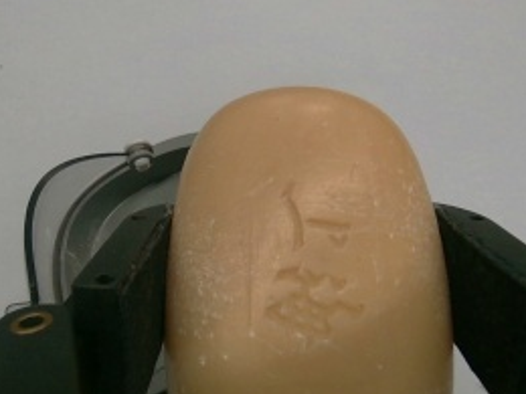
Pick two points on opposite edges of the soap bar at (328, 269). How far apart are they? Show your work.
True span ≈ 5.1 cm
Edges: (168, 269), (444, 269)
Span in the image = 444 - 168 = 276 px
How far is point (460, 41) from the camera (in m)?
0.261
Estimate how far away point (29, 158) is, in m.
0.211
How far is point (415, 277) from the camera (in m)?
0.076
